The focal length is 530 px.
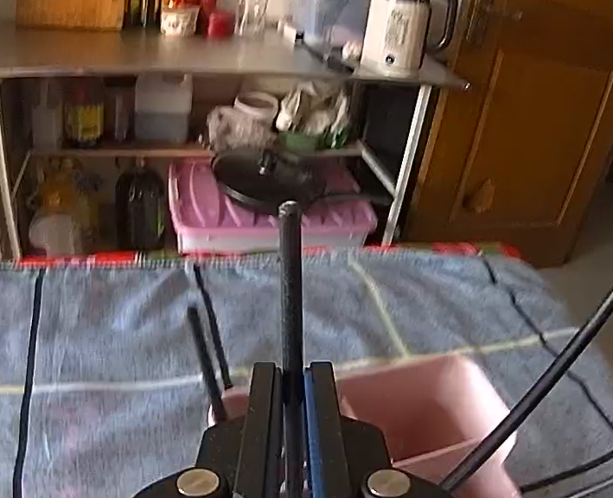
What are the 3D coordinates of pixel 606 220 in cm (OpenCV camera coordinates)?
(153.7, -14.3, 241.6)

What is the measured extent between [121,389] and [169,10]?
114.6 cm

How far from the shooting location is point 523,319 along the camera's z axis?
1.763ft

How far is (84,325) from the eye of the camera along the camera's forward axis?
43.6 cm

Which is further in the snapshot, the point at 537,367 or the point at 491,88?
the point at 491,88

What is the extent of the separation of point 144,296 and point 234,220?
0.841 metres

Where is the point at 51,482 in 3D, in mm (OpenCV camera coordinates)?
(-173, 160, 308)

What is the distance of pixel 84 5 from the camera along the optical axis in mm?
1208

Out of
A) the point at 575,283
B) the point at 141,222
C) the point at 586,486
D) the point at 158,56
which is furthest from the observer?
the point at 575,283

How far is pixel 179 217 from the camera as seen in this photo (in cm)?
129.7

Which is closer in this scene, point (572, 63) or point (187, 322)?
point (187, 322)

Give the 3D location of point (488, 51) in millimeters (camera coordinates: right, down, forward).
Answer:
(493, -532, 1311)

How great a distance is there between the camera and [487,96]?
1397 mm

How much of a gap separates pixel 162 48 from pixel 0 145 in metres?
0.435

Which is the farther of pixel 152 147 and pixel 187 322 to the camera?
pixel 152 147

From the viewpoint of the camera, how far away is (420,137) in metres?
1.333

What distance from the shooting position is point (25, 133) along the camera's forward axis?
49.51 inches

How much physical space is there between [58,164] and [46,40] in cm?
40.0

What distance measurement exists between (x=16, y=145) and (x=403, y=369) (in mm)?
1217

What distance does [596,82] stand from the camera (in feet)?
4.839

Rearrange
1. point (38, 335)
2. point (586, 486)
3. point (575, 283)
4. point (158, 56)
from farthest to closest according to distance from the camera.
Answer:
1. point (575, 283)
2. point (158, 56)
3. point (38, 335)
4. point (586, 486)

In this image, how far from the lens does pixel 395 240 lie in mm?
1540

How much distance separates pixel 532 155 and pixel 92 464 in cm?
158.8
